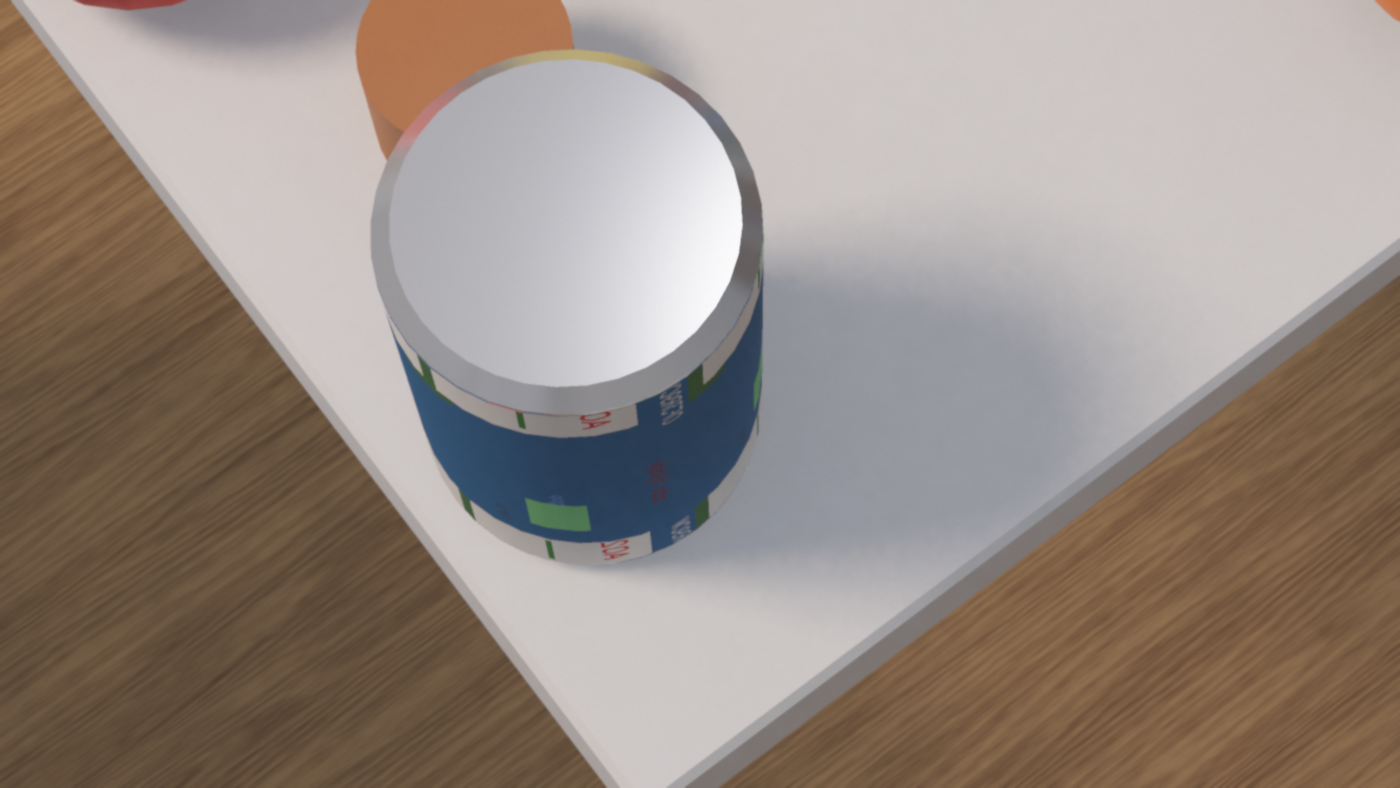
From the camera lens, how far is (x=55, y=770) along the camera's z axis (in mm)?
1447

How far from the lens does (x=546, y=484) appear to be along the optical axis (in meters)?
0.597

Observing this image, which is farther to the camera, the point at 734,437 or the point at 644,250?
the point at 734,437

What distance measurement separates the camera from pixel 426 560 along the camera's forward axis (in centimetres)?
147.8

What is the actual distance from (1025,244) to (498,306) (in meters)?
0.164

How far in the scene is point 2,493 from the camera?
1493 millimetres

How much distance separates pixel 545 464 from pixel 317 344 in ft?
0.352

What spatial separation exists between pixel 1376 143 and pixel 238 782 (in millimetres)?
880

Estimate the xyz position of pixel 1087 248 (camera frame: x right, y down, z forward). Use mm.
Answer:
(87, -33, 678)

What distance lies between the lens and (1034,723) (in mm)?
1447

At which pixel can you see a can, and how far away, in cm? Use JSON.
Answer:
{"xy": [577, 301], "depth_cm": 55.8}

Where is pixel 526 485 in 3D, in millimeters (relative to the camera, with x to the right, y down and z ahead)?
(-35, 18, 601)

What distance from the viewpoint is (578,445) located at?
572mm

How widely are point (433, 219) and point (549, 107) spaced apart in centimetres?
3.1

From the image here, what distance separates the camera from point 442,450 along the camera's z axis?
24.39 inches

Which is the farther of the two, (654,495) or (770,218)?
(770,218)

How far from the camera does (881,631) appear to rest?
0.650 meters

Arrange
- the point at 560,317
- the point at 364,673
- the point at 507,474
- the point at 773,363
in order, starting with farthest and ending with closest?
the point at 364,673 → the point at 773,363 → the point at 507,474 → the point at 560,317
